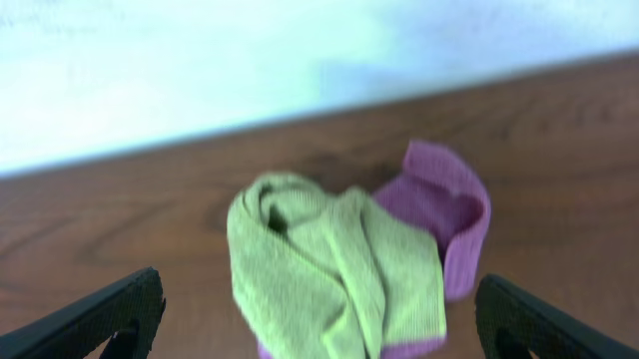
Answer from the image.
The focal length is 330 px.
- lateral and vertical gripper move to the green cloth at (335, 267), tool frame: 1.2 centimeters to the right, 6.9 centimeters down
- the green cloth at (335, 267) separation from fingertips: 11.9 centimeters
